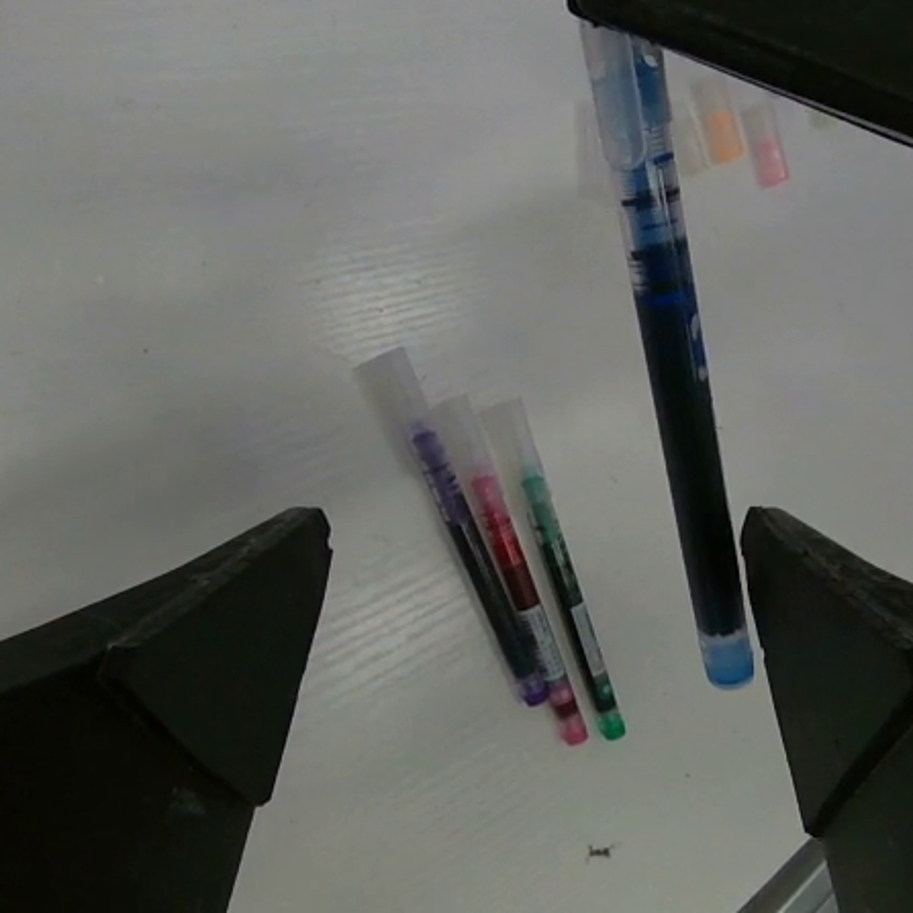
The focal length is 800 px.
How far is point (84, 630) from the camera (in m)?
0.088
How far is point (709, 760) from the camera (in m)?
0.353
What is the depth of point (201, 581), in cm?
10.5
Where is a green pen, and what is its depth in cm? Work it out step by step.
Location: (507, 421)
Endpoints: (500, 405), (611, 739)
Span in pixels = √((611 - 500)² + (739 - 405)²) = 352 px
True span ≈ 14.0 cm
Distance from the camera = focal length × true span / span in pixels = 800 × 14.0 / 352 = 31.8 cm
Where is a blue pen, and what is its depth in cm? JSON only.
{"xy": [626, 66], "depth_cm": 11.0}
